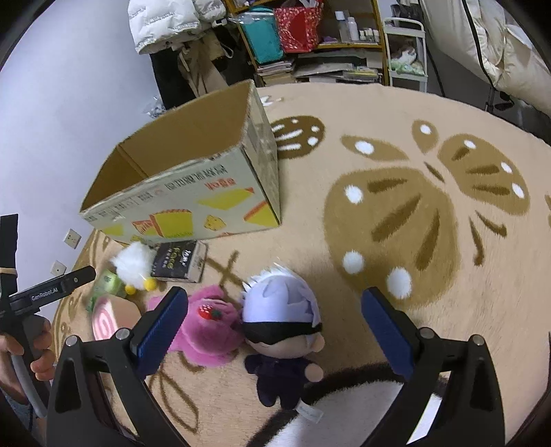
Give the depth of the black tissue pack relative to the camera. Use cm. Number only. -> 21.0
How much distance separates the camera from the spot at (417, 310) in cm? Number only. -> 13.9
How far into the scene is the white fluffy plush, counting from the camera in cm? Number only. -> 20.7
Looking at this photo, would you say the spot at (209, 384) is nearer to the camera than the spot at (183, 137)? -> yes
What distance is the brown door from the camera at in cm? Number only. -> brown door not found
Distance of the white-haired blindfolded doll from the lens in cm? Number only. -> 12.5
